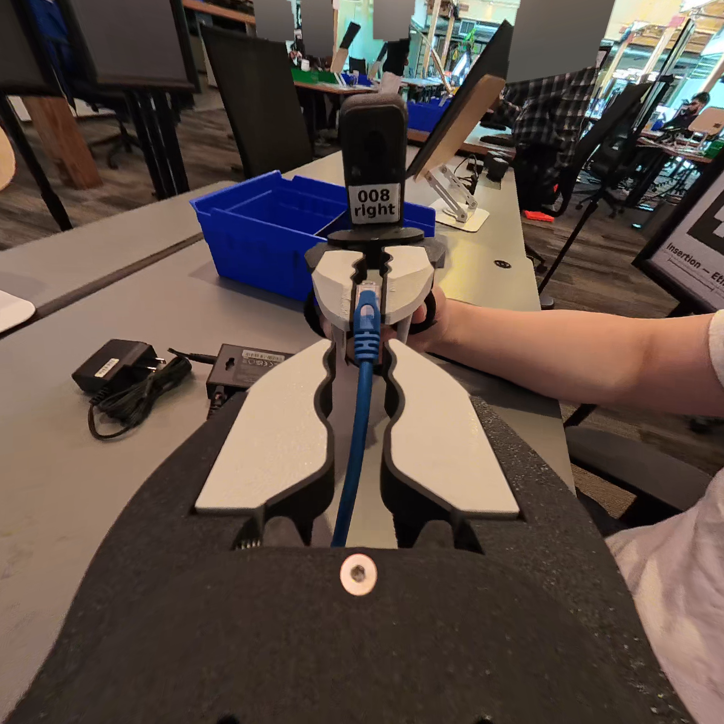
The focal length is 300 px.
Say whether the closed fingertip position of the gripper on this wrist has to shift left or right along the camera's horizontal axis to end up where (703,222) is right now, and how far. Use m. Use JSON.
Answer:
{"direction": "right", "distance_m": 0.602}

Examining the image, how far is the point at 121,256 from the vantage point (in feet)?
1.481

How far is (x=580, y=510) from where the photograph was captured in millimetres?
64

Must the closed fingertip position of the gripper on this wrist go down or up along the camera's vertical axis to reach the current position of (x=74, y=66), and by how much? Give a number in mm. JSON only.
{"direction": "up", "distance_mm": 2351}

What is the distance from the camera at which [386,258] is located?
0.181m

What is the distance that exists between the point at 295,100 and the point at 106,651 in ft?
5.417

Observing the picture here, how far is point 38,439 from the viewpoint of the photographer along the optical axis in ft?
0.797

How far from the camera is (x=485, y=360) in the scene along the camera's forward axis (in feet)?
1.082

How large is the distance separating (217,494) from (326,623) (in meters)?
0.035

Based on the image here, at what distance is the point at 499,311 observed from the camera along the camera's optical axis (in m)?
0.327

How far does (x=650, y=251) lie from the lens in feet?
2.040

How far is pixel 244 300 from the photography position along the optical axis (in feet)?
1.357

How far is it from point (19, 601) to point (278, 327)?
29.0 cm

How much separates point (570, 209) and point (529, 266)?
13.453 ft

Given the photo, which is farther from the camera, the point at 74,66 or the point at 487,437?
the point at 74,66

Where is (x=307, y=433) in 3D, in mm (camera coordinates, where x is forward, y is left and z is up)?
(80, 15, -19)

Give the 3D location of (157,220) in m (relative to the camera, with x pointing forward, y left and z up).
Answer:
(0.554, 0.373, 0.258)

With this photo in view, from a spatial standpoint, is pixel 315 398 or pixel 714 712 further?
pixel 714 712

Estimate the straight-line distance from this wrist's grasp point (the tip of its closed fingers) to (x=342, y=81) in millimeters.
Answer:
5151

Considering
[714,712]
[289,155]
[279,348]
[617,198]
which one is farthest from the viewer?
[617,198]

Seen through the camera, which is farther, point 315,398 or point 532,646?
point 315,398

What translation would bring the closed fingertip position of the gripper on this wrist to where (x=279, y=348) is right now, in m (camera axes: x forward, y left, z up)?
(0.211, 0.096, 0.008)

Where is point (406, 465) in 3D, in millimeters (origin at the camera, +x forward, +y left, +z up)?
(73, -11, -25)

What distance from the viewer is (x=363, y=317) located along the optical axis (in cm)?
12.3

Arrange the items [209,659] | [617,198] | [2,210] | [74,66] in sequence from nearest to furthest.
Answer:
[209,659]
[2,210]
[74,66]
[617,198]

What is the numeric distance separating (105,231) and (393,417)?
0.633 metres

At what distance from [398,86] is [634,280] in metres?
2.835
